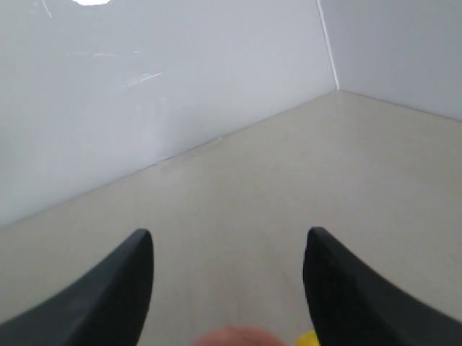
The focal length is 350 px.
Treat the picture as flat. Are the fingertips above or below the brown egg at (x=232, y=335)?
above

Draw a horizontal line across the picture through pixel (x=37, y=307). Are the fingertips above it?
yes

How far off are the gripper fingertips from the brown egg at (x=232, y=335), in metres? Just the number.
0.148

